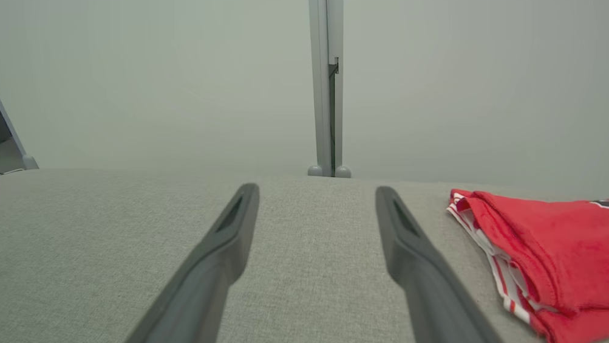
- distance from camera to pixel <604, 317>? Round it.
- 20cm
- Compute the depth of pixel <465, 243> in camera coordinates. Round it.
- 29cm
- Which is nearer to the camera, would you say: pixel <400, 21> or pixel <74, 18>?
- pixel <400, 21>
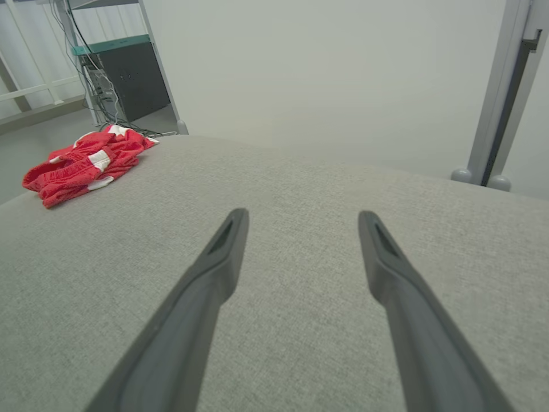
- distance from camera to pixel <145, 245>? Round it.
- 28cm
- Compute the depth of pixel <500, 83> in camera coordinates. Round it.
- 43cm
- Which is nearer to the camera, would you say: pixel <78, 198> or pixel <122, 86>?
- pixel <78, 198>
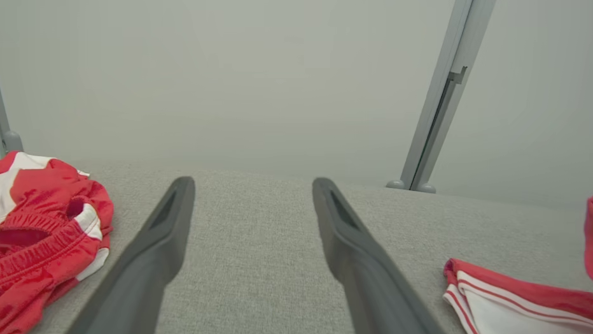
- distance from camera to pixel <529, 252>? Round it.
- 33cm
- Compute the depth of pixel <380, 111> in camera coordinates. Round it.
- 67cm
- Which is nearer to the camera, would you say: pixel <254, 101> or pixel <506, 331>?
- pixel <506, 331>
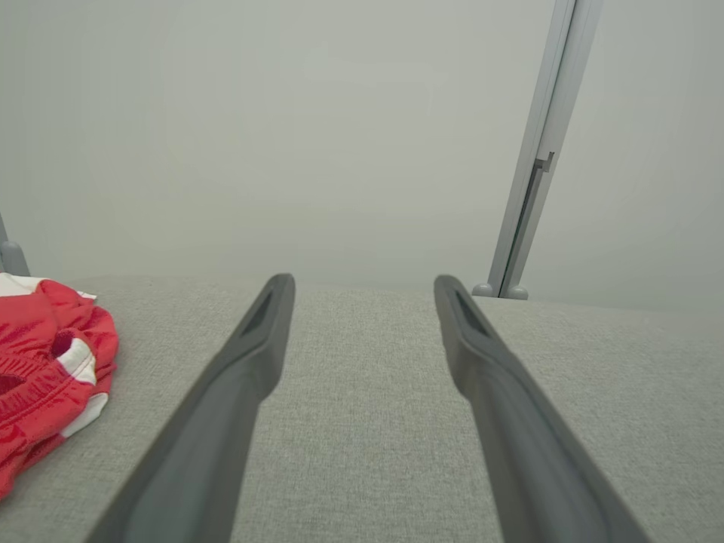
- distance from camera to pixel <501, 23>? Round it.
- 53cm
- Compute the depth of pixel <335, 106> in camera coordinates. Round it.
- 60cm
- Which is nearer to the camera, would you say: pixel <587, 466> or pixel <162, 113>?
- pixel <587, 466>
